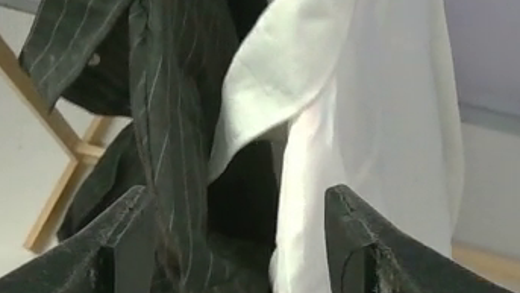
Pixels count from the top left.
Looking at the gripper, you'd find the white shirt seen at (346, 59) off to the right in this shot.
Direction to move the gripper sideways, toward the dark cloth seen at (150, 3): left.
The white shirt seen at (346, 59) is the target; the vertical direction the dark cloth seen at (150, 3) needs to travel in the image is down.
